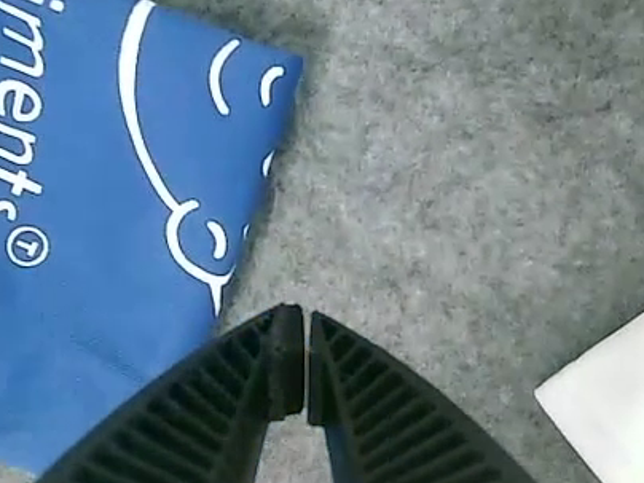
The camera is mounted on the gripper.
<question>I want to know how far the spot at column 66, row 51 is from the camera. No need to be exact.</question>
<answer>I'd estimate 211 millimetres.</answer>
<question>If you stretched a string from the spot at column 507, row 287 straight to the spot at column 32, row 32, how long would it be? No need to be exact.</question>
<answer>Close to 167 millimetres.</answer>
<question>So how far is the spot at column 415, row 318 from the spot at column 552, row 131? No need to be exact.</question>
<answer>About 76 millimetres.</answer>
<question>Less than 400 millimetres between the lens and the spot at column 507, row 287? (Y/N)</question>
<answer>Y</answer>
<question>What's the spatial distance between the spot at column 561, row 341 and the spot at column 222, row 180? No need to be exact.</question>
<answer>Estimated: 127 millimetres.</answer>
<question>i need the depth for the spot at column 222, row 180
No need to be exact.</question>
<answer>About 223 millimetres from the camera.</answer>
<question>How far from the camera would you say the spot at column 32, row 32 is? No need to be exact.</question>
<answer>I'd say 209 millimetres.</answer>
